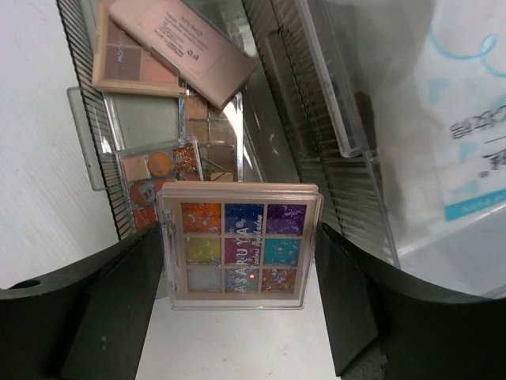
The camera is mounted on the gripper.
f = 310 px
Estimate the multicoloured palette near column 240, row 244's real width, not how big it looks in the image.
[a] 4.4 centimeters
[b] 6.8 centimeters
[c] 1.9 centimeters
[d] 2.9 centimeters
[b] 6.8 centimeters

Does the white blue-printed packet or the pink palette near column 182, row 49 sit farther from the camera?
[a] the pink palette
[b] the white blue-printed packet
[a] the pink palette

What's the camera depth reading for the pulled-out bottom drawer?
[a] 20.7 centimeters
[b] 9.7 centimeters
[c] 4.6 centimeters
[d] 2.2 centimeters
[a] 20.7 centimeters

